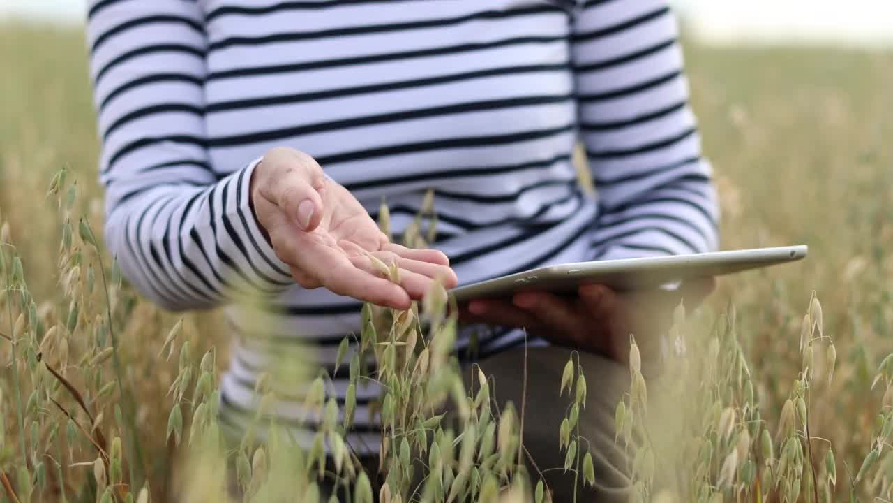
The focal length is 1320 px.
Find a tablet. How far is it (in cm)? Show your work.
Pixel: (628, 272)
Edge pixels: (449, 291), (806, 253)
Span in pixels = √((806 - 449)² + (291 - 253)²) = 359 px
Physical span ≈ 23.0 cm
Distance = focal length · physical span / span in pixels = 1320 · 23.0 / 359 = 84.6 cm
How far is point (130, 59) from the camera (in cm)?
109.6
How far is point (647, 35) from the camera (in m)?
1.20
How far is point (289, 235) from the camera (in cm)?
85.8
